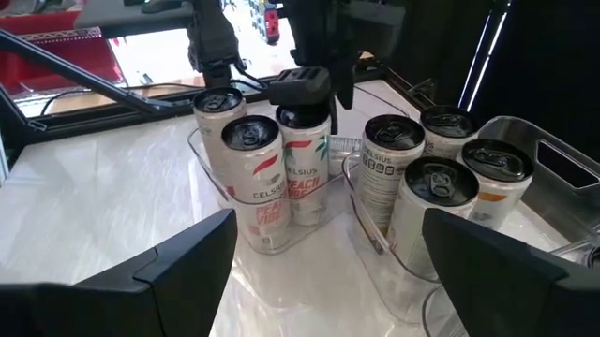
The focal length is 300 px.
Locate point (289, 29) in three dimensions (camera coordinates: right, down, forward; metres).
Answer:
(-0.015, -0.143, 0.309)

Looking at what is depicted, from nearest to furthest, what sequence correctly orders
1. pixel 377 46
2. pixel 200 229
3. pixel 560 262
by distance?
1. pixel 560 262
2. pixel 200 229
3. pixel 377 46

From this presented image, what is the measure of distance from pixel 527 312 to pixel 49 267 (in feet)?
1.575

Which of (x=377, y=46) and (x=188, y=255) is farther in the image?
(x=377, y=46)

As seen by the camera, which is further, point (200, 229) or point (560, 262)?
point (200, 229)

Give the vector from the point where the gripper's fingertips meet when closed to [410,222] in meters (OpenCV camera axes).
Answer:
(0.072, 0.023, 0.126)

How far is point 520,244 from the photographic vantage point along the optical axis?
7.5 cm

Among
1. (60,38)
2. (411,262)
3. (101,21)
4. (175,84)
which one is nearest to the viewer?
(411,262)

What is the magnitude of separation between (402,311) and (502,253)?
11.32 inches

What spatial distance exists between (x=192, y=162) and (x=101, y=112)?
0.835ft

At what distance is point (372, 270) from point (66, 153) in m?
0.556

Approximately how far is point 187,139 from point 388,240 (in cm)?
41.2

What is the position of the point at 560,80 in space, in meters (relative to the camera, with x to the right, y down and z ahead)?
(0.690, -0.239, 0.809)

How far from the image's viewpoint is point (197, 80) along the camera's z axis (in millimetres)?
741

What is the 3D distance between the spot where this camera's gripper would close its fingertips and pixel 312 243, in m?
0.287

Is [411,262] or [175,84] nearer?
[411,262]

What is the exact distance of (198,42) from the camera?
0.530 metres

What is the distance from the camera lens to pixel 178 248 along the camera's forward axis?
7.4 centimetres

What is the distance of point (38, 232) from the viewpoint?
40.6cm

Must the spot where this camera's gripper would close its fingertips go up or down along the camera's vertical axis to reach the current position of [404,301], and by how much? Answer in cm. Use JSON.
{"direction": "down", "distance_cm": 11.8}

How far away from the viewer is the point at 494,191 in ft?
0.762

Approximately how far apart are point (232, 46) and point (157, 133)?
0.216m

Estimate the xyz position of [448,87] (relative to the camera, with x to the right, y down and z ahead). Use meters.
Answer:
(0.512, -0.290, 1.068)

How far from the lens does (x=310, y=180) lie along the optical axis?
330mm

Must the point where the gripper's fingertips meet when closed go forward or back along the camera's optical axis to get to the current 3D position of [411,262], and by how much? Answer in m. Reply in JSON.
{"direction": "forward", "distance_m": 0.152}

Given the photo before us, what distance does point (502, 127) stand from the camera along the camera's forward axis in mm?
389

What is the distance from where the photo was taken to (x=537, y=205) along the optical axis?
1.310 feet
